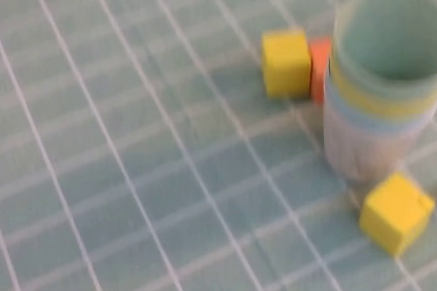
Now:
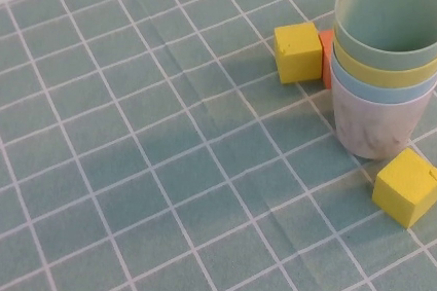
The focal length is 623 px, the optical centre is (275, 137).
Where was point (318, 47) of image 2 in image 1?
[307, 59]
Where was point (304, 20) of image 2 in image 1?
[293, 22]
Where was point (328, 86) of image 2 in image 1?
[317, 102]
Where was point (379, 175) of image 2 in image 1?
[368, 201]
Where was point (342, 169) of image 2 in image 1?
[329, 191]
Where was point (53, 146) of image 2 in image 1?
[26, 158]
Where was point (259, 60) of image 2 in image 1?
[245, 68]
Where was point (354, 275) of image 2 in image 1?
out of view
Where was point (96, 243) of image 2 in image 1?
[71, 267]
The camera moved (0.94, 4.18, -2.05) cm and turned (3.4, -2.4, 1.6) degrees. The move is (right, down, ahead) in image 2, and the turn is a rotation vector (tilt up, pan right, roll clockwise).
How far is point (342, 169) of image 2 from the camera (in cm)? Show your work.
Match in image 1: (329, 191)
Lens distortion: small
Corrected for the turn = (329, 191) rotated by (-3.4, 2.4, -1.6) degrees = (358, 227)
Parallax in y = 227 - 169 = 58 px
Pixels from centre = 227 - 137 = 90 px
Depth = (focal length * move down - pixels from centre * move ahead) / parallax = (623 * 4.18 - 90 * (-2.05)) / 58 = (2604.14 - (-184.5)) / 58 = 2788.64 / 58 = 48.1 cm
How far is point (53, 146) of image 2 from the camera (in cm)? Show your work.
Match in image 1: (26, 158)
Lens distortion: small
Corrected for the turn = (26, 158) rotated by (-3.4, 2.4, -1.6) degrees = (56, 201)
Parallax in y = 201 - 146 = 55 px
Pixels from centre = 201 - 137 = 64 px
Depth = (focal length * move down - pixels from centre * move ahead) / parallax = (623 * 4.18 - 64 * (-2.05)) / 55 = (2604.14 - (-131.2)) / 55 = 2735.34 / 55 = 49.7 cm
